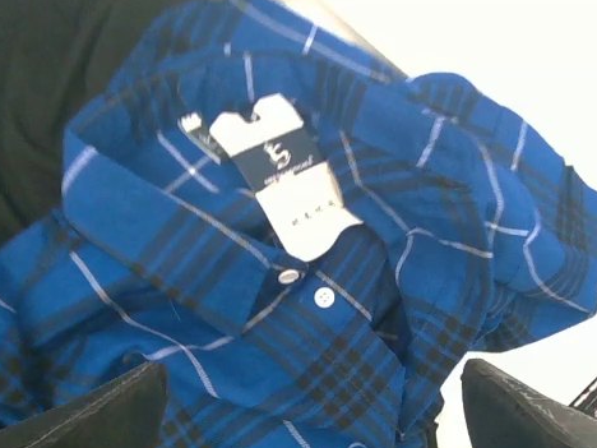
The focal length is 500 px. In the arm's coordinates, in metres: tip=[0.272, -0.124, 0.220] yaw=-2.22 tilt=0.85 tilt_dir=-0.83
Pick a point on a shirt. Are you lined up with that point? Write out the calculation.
Shirt: at (310, 372)
Spot straight below the gripper: (275, 330)
Gap right in the picture ~ 0.018 m
Gap up in the picture ~ -0.022 m
Picture right, in the arm's axes = (cos(yaw), sin(yaw)) = (cos(-2.22), sin(-2.22)) = (-0.605, -0.797)
Picture up, in the arm's axes = (-sin(yaw), cos(yaw)) = (0.797, -0.605)
Move = gap right * picture right + gap up * picture up = 0.018 * (-0.605, -0.797) + (-0.022) * (0.797, -0.605) = (-0.028, -0.001) m
Target = tip + move = (0.272, -0.124) + (-0.028, -0.001) = (0.244, -0.125) m
Distance to move = sqrt((-0.028)**2 + (-0.001)**2) = 0.028 m
Lined up (within 0.02 m)? 0.028 >= 0.02, so no
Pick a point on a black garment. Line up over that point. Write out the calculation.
Black garment: at (21, 46)
Spot straight below the gripper: (275, 330)
Gap right in the picture ~ -0.150 m
Gap up in the picture ~ 0.169 m
Picture right, in the arm's axes = (cos(yaw), sin(yaw)) = (cos(-2.22), sin(-2.22)) = (-0.605, -0.797)
Picture up, in the arm's axes = (-sin(yaw), cos(yaw)) = (0.797, -0.605)
Move = gap right * picture right + gap up * picture up = -0.150 * (-0.605, -0.797) + 0.169 * (0.797, -0.605) = (0.225, 0.017) m
Target = tip + move = (0.272, -0.124) + (0.225, 0.017) = (0.497, -0.107) m
Distance to move = sqrt(0.225**2 + 0.017**2) = 0.226 m
Lined up to begin with (within 0.02 m)? 0.226 >= 0.02, so no
